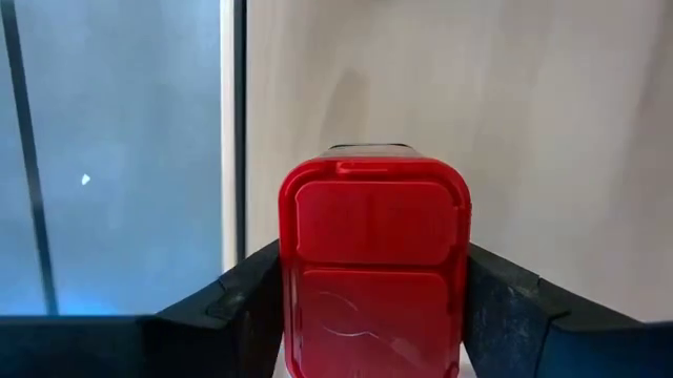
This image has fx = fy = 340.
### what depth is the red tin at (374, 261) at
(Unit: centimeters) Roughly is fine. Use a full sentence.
Seen from the camera, the red tin at (374, 261) lies at a depth of 8 cm.

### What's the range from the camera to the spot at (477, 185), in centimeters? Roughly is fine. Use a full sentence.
Looking through the camera, the spot at (477, 185) is about 18 cm away.

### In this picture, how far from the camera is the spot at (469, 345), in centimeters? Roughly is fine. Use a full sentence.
Along the camera's viewing axis, the spot at (469, 345) is 9 cm out.

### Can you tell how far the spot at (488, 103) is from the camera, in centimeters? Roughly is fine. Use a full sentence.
The photo places the spot at (488, 103) at a depth of 17 cm.

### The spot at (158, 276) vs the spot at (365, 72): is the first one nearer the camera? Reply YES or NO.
NO

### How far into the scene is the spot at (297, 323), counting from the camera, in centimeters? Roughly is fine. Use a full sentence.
The spot at (297, 323) lies at roughly 8 cm from the camera.

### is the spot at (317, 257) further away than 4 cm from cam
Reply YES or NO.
YES

